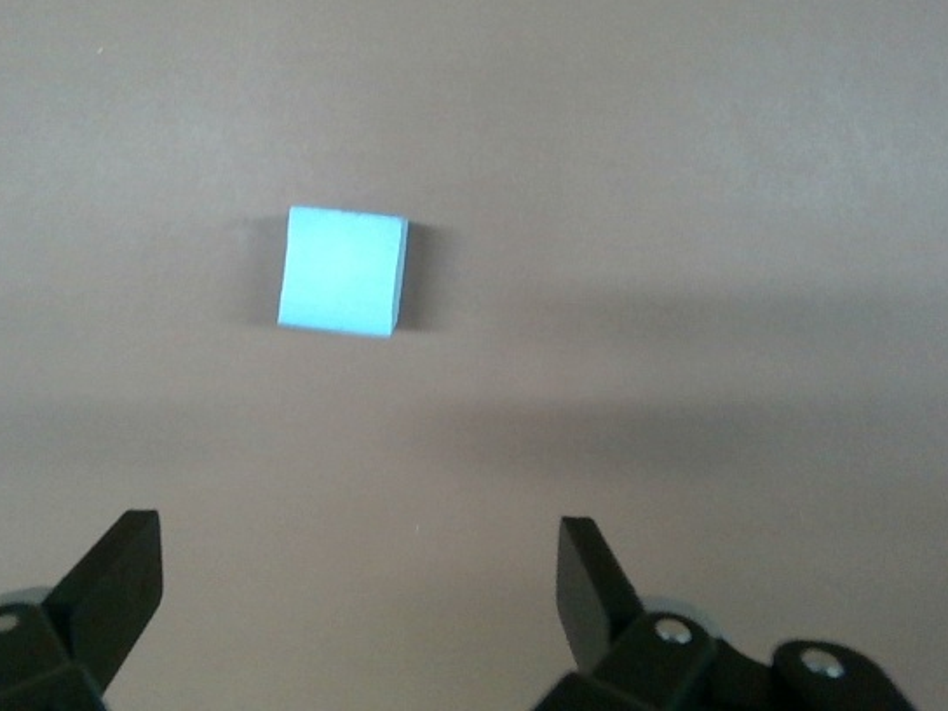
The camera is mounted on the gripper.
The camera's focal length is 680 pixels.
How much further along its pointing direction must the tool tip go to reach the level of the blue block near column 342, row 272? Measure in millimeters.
Approximately 187 mm
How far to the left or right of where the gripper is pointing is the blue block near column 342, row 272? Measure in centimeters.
Left by 2.1 cm
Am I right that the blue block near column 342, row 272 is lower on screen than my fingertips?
No
